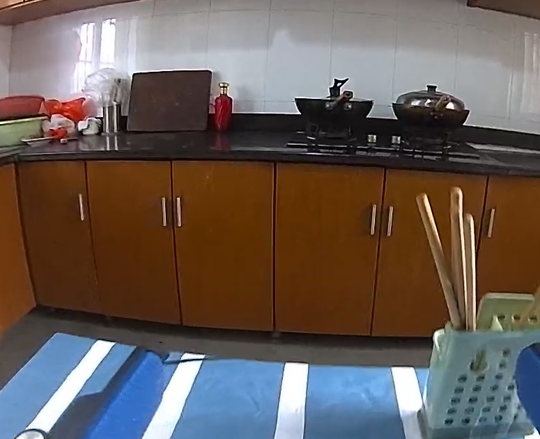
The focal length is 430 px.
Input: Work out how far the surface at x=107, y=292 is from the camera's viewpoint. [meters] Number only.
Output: 1.699
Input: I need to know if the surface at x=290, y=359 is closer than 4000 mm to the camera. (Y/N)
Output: Y
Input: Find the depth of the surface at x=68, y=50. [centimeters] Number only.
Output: 203.6
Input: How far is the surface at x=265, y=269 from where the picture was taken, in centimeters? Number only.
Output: 156.7
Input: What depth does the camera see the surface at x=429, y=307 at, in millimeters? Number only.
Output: 1526
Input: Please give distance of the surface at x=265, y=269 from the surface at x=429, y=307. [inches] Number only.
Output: 25.2
